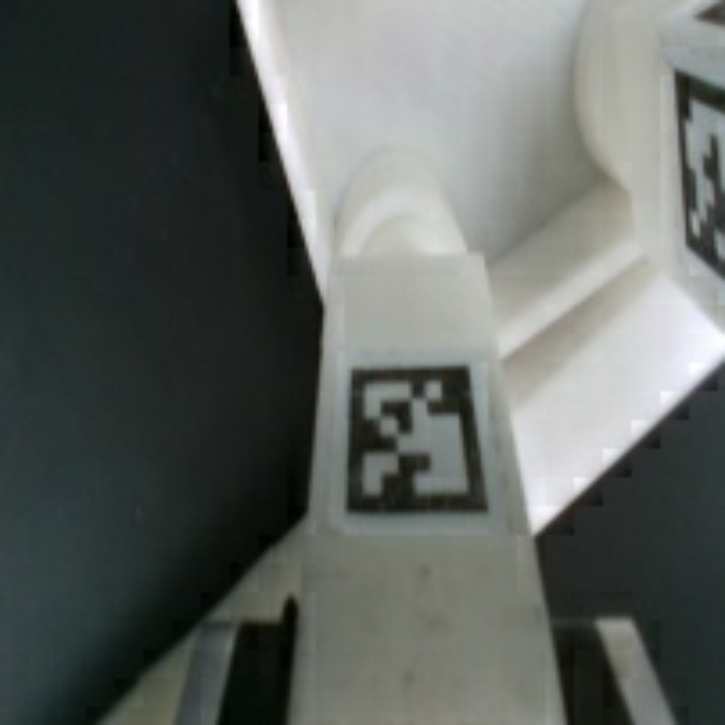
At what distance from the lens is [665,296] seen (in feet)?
0.446

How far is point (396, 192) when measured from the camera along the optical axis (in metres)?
0.147

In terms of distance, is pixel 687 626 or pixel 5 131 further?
pixel 687 626

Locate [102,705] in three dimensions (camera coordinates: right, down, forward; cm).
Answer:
(-8.3, 6.2, 18.5)

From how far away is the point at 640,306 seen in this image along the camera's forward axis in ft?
0.447

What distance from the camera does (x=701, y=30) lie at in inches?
4.12

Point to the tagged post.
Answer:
(410, 393)

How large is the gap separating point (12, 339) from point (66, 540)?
3.7cm

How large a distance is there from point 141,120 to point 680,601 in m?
0.185

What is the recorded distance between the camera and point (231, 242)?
15.7 cm

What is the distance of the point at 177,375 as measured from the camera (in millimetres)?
164

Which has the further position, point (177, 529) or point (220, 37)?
point (177, 529)

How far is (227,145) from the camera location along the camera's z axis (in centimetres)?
15.1

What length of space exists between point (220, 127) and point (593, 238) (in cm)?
9.9

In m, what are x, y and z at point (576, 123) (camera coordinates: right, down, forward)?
(0.058, -0.037, 0.154)

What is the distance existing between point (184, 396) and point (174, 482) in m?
0.016

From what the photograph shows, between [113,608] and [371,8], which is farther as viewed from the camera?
[113,608]

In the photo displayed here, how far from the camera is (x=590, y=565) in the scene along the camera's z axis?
183 mm
